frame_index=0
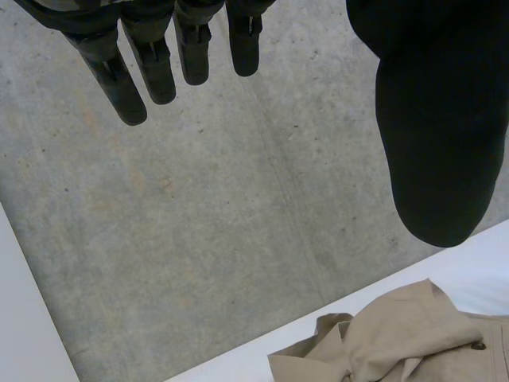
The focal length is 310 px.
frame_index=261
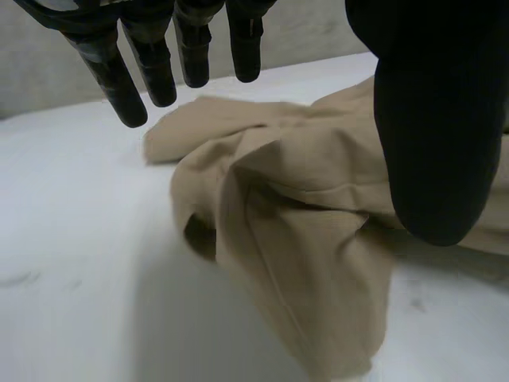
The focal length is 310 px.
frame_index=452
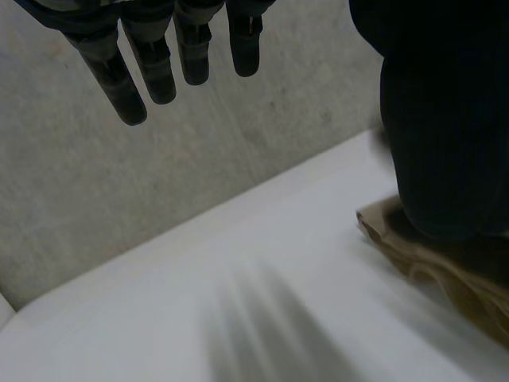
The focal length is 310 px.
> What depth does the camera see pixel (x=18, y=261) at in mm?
572 mm.
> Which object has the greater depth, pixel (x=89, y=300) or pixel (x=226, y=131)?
Pixel (x=226, y=131).
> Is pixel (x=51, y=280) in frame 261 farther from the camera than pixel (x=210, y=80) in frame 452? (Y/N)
N.
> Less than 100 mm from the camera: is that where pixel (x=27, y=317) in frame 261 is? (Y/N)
N.
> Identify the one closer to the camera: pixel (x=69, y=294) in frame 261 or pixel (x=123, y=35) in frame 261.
Pixel (x=69, y=294) in frame 261.
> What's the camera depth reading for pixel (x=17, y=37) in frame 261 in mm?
616 mm.
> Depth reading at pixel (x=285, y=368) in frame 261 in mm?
164 mm.
